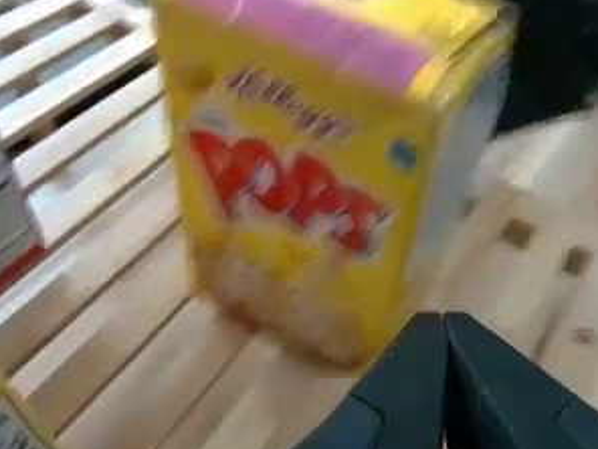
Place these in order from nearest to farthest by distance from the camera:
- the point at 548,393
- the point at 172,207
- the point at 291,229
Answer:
the point at 548,393 → the point at 291,229 → the point at 172,207

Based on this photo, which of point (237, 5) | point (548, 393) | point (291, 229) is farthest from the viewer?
point (291, 229)

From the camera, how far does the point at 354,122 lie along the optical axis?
0.502ft

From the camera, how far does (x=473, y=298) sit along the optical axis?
0.241 m

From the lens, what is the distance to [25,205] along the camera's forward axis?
22.7 centimetres

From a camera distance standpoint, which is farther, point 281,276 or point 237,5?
point 281,276

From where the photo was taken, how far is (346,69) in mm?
145

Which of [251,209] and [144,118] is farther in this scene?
[144,118]

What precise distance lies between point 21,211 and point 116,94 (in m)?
0.105

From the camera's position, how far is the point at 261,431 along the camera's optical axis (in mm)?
211

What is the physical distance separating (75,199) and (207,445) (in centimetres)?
11.7

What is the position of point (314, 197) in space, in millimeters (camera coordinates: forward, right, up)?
(177, 4, 7)

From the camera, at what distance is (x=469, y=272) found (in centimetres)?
24.9

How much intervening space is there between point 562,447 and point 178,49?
0.135m

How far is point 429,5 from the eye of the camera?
156mm

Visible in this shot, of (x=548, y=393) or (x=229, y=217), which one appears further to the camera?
(x=229, y=217)

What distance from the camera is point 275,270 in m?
0.206

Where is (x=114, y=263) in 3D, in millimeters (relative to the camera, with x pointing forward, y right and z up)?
(252, -67, -15)

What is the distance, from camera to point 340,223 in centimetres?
17.8

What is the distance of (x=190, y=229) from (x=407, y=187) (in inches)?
3.27

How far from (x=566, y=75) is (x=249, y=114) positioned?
9.9cm

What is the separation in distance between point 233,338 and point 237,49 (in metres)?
0.111

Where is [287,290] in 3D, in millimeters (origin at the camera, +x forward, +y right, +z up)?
(210, -3, -21)
